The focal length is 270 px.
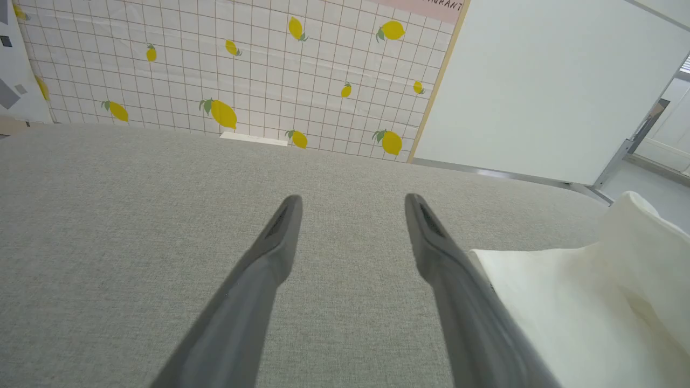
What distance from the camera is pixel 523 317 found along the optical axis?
0.226 m

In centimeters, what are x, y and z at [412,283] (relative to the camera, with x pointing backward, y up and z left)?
(-23.8, -8.9, -6.2)

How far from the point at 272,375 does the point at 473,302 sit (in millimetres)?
156

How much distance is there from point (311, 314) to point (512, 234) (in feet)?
0.914

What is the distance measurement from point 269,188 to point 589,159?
168.5cm

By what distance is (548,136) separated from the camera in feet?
3.985

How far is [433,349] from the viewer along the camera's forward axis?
0.194m

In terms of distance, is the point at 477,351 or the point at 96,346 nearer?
the point at 477,351

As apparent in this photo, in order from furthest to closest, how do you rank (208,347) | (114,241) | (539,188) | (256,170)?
(539,188) > (256,170) > (114,241) > (208,347)

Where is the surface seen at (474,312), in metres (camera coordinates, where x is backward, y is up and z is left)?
(-0.060, -0.029, -0.030)

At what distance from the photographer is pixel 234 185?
307 millimetres

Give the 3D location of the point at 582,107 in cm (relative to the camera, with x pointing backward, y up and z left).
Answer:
(-114.7, 35.0, -107.7)

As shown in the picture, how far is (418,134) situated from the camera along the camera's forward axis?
0.979 metres

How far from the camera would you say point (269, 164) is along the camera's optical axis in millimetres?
369

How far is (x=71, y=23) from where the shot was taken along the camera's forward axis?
70.2 cm

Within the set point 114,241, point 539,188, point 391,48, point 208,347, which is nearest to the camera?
point 208,347

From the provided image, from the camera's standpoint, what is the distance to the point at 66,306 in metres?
0.167

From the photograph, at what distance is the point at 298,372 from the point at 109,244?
0.186m

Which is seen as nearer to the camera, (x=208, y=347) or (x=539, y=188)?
(x=208, y=347)

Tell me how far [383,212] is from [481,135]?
3.510ft

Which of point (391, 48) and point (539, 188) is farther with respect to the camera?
point (391, 48)

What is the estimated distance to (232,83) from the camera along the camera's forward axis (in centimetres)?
83.4

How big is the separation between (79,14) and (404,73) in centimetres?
96.2
